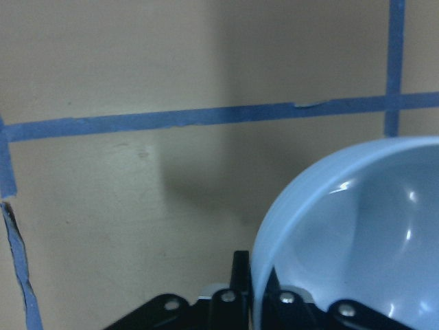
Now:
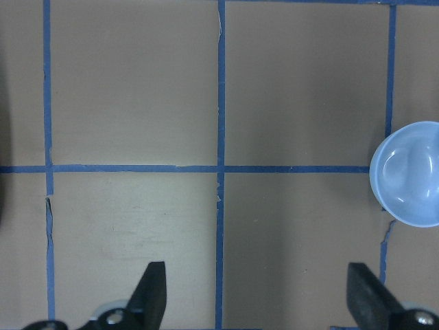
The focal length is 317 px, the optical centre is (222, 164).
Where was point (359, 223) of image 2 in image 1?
out of view
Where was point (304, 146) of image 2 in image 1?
out of view
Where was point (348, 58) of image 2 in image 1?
out of view
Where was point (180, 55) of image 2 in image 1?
out of view
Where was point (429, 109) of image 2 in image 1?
out of view
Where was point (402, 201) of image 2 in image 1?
out of view
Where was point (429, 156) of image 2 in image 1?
out of view
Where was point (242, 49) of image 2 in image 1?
out of view
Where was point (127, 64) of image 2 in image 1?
out of view
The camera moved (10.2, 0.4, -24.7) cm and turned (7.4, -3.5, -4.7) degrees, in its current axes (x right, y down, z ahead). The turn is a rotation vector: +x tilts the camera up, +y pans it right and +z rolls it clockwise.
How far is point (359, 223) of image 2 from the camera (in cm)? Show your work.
In image 1: out of view, so can't triangulate
Depth by eye ≈ 46.6 cm
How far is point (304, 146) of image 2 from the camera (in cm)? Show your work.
In image 1: out of view, so can't triangulate
Depth by eye ≈ 45.6 cm
